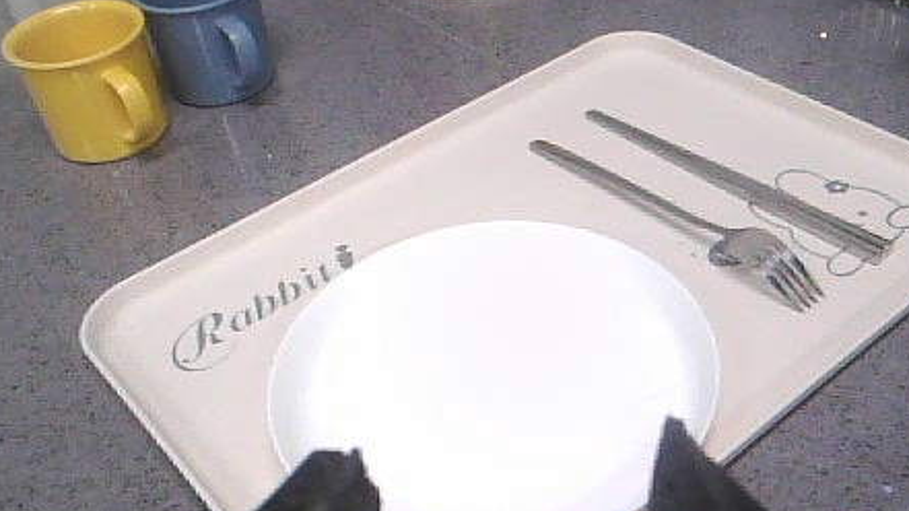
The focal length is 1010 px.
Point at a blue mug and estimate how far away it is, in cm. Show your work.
Location: (200, 3)
Edges: (153, 40), (263, 20)
Size in pixels = sqrt((263 - 153)^2 + (40 - 20)^2) = 112 px
True size: about 6.3 cm
Distance from the camera = focal length * true size / size in pixels = 1010 * 6.3 / 112 = 56.8 cm
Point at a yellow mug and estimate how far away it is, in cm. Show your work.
Location: (81, 54)
Edges: (65, 3), (105, 160)
Size in pixels = sqrt((105 - 65)^2 + (160 - 3)^2) = 162 px
True size: about 9.4 cm
Distance from the camera = focal length * true size / size in pixels = 1010 * 9.4 / 162 = 58.6 cm
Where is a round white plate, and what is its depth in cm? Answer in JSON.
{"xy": [501, 363], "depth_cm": 43.3}
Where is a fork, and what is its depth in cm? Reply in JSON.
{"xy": [749, 250], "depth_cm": 48.1}
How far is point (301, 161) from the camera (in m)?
0.569
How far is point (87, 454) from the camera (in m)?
0.421
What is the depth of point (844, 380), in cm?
42.0
